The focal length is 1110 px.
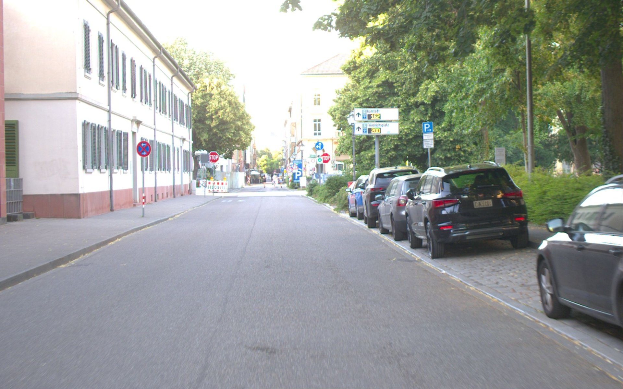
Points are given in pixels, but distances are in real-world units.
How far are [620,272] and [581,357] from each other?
0.78m

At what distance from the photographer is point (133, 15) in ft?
155

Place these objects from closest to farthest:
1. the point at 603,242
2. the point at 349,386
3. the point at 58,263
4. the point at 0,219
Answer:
the point at 349,386
the point at 603,242
the point at 58,263
the point at 0,219

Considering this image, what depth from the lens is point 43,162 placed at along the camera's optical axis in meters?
36.6

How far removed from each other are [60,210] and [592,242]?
2849cm

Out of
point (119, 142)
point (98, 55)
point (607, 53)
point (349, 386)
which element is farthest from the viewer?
point (119, 142)

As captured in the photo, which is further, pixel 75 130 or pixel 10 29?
pixel 75 130

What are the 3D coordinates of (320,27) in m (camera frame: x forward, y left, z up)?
(17.69, -0.18, 2.58)

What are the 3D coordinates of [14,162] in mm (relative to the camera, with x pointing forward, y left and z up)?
(32173, 8523, 801)

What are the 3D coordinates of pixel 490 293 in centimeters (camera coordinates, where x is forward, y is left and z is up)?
(1443, -235, -133)

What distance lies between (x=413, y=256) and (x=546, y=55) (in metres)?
11.4

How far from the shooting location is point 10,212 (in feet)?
104

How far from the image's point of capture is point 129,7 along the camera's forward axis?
43509 millimetres

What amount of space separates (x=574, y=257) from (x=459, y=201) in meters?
9.04

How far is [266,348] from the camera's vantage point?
9.76 m

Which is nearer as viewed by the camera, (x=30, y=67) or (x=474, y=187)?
(x=474, y=187)

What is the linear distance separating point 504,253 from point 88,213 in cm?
2009

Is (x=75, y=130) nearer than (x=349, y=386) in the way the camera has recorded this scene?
No

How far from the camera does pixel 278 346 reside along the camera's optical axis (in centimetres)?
979

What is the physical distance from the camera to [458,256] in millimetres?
20031

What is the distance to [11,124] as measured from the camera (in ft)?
105

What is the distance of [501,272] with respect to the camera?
16847 mm

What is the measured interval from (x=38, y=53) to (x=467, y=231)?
69.8 feet
